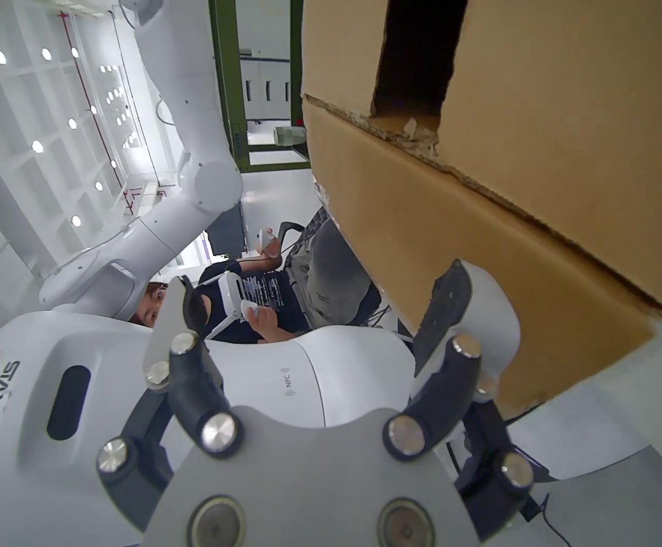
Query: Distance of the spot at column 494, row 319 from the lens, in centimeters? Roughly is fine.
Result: 8cm
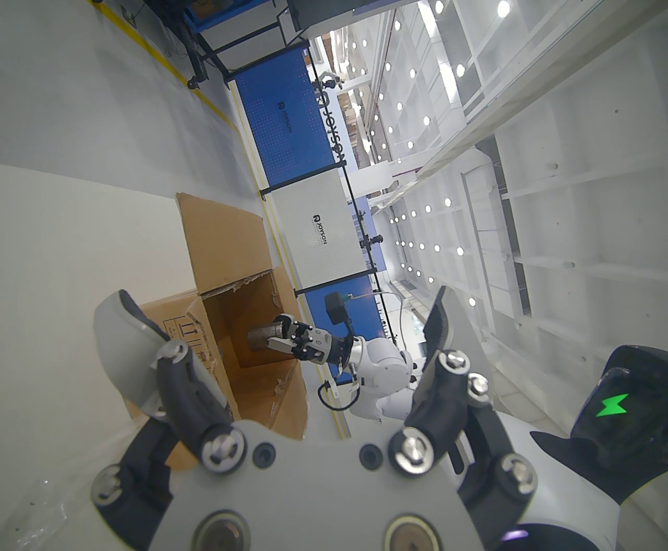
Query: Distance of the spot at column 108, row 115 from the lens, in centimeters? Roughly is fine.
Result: 117cm
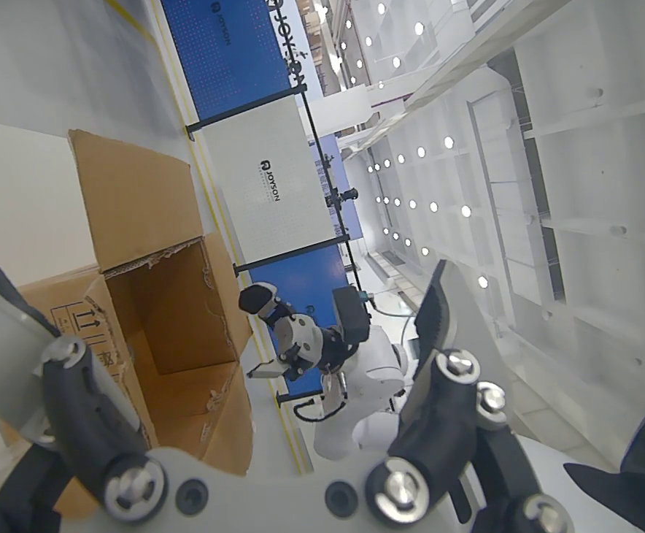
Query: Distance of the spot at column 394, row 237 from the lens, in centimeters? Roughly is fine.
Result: 744cm
